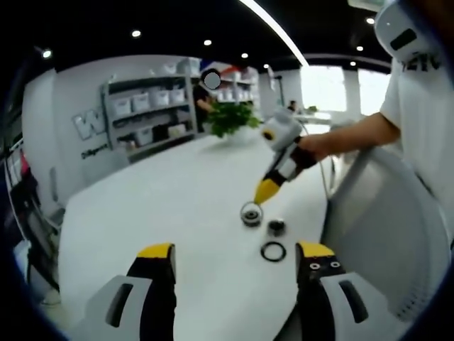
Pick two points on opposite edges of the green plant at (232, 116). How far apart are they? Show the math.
Real span: about 27.9 cm
Endpoints: (209, 122), (252, 111)
Apparent span = sqrt((252 - 209)^2 + (122 - 111)^2) = 44 px
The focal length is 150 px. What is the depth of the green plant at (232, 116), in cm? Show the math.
Depth = focal length * real span / apparent span = 150 * 27.9 / 44 = 95.1 cm
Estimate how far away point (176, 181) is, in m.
0.585
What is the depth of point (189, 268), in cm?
23.1
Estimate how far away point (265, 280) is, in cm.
19.6
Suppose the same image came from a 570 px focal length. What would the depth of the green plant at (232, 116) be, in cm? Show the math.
Depth = focal length * real span / apparent span = 570 * 27.9 / 44 = 361.4 cm
